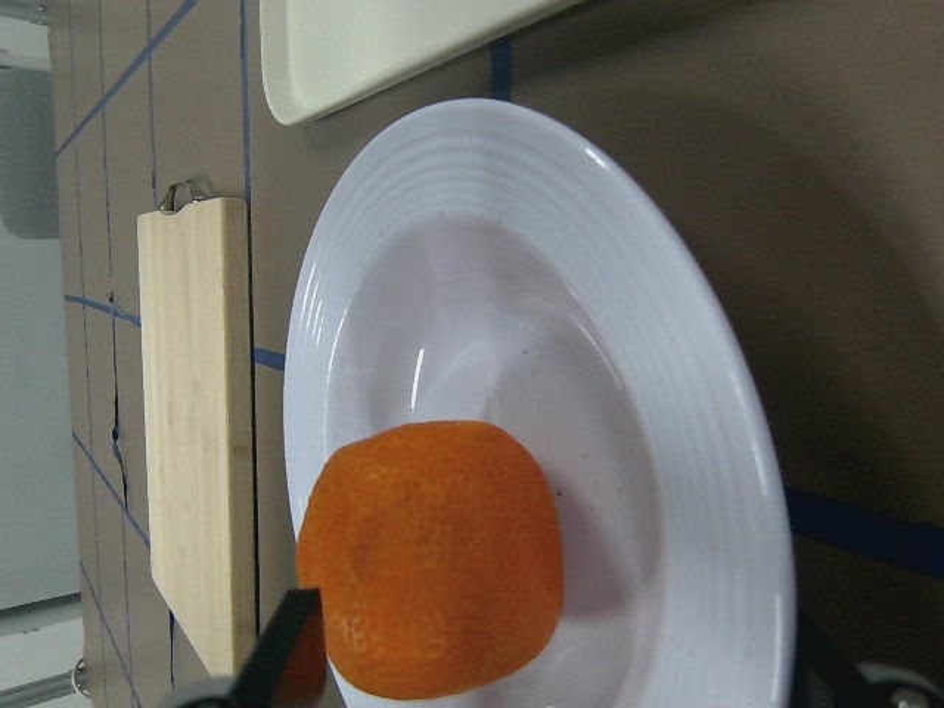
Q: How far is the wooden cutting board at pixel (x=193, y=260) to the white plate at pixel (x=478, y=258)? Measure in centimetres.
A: around 31.9 centimeters
